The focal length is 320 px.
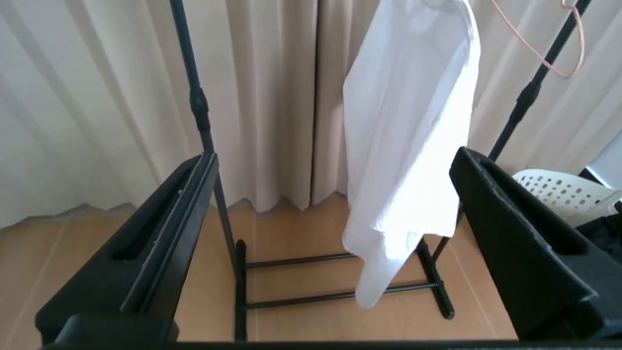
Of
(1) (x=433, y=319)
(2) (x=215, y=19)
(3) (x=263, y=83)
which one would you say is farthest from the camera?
(1) (x=433, y=319)

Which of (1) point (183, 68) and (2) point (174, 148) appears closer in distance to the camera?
(1) point (183, 68)

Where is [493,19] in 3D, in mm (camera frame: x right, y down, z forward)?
(569, -486, 1008)

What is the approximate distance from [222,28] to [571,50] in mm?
1153

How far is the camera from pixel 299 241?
1.389m

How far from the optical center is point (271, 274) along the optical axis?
4.214 ft

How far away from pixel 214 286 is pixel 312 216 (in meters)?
0.511

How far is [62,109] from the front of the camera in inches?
40.57

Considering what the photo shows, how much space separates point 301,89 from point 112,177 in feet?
2.774

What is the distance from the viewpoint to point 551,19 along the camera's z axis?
1.013m

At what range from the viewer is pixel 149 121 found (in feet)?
3.630

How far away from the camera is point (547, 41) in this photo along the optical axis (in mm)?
1061

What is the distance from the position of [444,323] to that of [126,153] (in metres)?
1.323

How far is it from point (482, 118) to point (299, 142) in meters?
0.751

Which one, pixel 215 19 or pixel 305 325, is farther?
pixel 305 325

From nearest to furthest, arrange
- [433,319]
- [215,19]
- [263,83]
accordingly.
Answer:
[215,19] < [263,83] < [433,319]

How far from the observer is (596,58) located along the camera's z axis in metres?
1.142

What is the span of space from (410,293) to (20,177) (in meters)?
1.538

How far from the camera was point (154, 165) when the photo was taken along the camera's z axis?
123.1 cm

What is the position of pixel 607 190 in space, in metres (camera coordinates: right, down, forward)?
(1.086, 0.057, 1.187)

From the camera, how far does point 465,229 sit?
4.768 ft

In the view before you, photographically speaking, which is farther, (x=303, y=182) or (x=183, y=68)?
(x=303, y=182)

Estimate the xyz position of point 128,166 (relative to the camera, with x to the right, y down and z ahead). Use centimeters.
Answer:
(-71.0, -3.3, 125.3)
